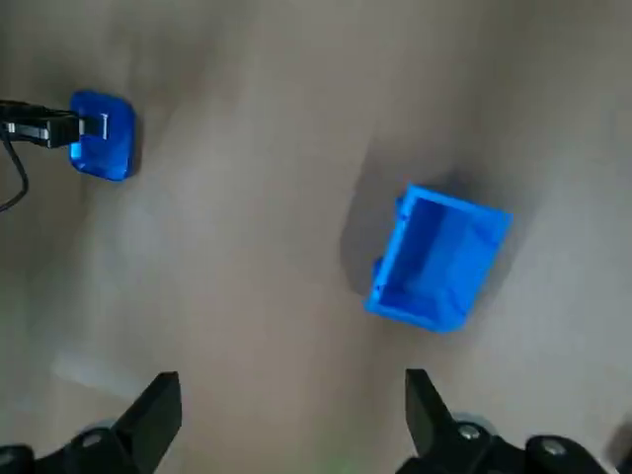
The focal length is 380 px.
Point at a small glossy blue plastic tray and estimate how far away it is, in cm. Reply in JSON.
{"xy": [446, 239], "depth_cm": 48.7}
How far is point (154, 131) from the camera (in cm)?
51.0
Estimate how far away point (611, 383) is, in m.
0.517
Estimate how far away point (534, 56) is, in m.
0.418
